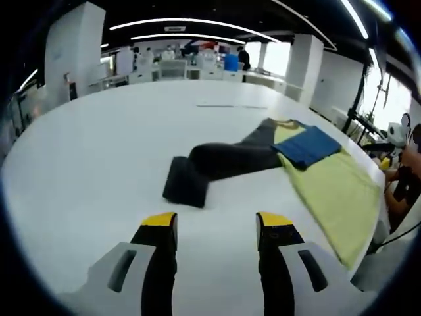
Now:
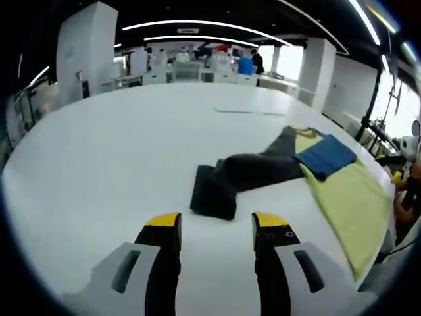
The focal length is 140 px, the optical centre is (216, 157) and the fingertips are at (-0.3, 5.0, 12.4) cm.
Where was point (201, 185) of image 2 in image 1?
[175, 175]
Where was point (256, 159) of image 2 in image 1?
[230, 148]
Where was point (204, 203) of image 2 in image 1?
[176, 192]
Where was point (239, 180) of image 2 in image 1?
[211, 169]
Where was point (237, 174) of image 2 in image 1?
[208, 162]
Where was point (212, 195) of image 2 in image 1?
[185, 185]
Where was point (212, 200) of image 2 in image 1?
[184, 189]
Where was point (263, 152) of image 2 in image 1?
[239, 142]
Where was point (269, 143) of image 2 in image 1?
[247, 134]
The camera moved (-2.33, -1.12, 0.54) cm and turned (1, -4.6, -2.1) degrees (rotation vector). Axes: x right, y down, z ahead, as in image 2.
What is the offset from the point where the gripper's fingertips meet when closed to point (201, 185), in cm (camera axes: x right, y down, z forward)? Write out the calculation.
Same point in image 1: (175, 175)
Lens distortion: too large to triangulate
Depth ≈ 17.8 cm
Right of the camera = (x - centre x) * depth / focal length = (201 - 216) * 17.8 / 140 = -1.9 cm
Down from the camera = (y - centre y) * depth / focal length = (185 - 157) * 17.8 / 140 = 3.6 cm
From the fingertips = (right, down, depth) - fingertips = (-1.9, 3.6, 17.8) - (-0.3, 5.0, 12.4) = (-1.6, -1.4, 5.4) cm
Between the fingers? no
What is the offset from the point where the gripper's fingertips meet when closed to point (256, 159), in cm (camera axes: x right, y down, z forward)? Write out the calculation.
Same point in image 1: (230, 148)
Lens distortion: too large to triangulate
Depth ≈ 19.6 cm
Right of the camera ≈ 5.9 cm
Down from the camera ≈ 0.3 cm
From the fingertips = (right, down, depth) - fingertips = (5.9, 0.3, 19.6) - (-0.3, 5.0, 12.4) = (6.2, -4.7, 7.2) cm
Between the fingers? no
